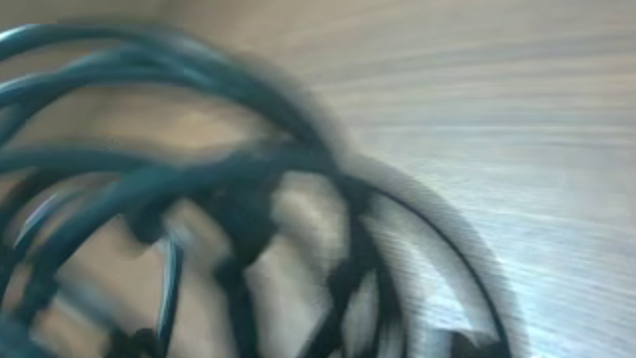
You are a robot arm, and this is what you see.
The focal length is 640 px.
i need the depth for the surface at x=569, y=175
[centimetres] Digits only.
29.5
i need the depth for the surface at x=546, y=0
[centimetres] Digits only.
36.4
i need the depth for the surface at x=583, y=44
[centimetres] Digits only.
32.8
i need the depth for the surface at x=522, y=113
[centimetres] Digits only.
33.4
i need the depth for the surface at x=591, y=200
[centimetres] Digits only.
28.0
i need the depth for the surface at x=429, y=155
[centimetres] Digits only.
36.8
